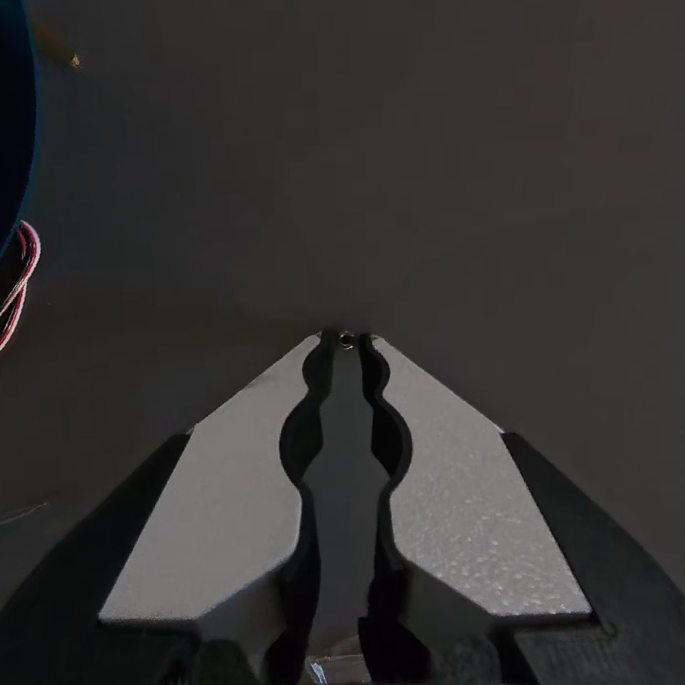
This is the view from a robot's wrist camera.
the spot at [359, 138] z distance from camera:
14.8 cm
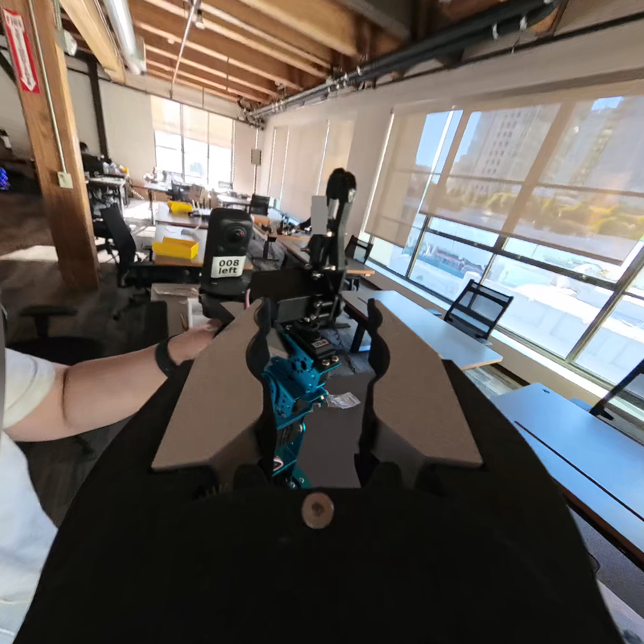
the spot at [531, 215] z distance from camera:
304.8 cm
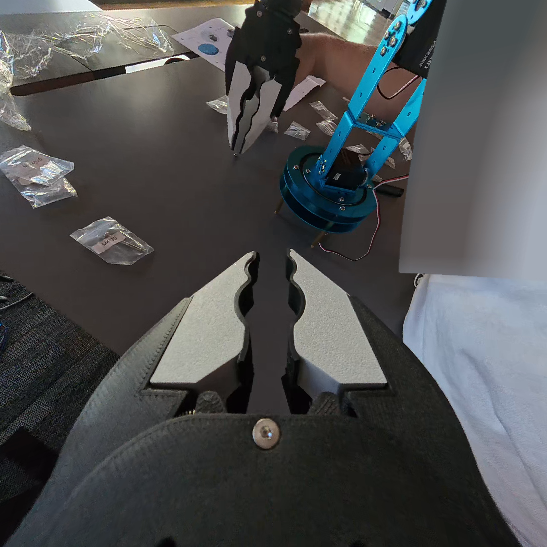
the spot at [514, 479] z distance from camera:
18.4 cm
